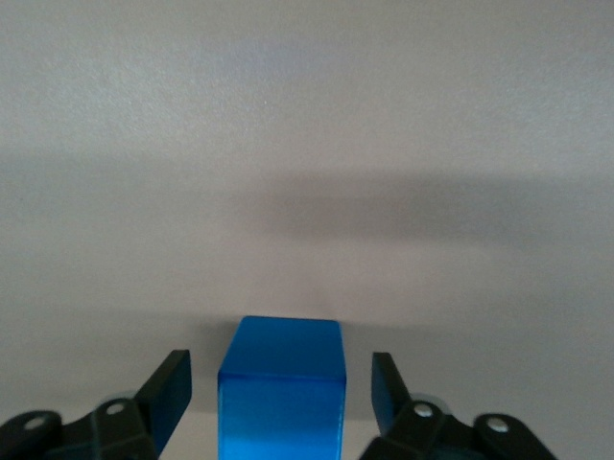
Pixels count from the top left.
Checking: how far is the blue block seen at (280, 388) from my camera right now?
13.8 cm.

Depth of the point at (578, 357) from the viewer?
18.8 cm.

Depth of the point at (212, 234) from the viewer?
17.6 cm.

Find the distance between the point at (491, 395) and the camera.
19.3 cm.

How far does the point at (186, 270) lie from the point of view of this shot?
18.0 cm.

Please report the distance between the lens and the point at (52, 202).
17.3 cm.

